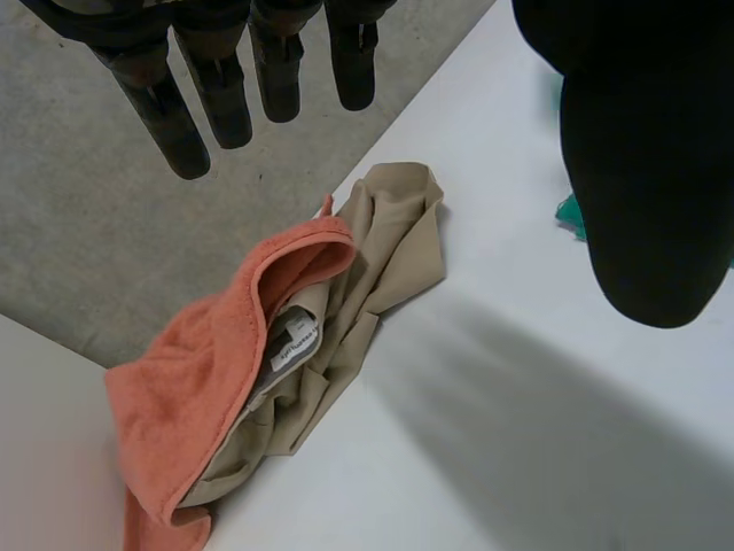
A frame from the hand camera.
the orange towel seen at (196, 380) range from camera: 403 mm
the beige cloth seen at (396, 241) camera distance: 376 mm
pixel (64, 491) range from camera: 432 mm
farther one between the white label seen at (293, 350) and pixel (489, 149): pixel (489, 149)
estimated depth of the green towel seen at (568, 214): 287 mm
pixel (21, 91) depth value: 533 mm
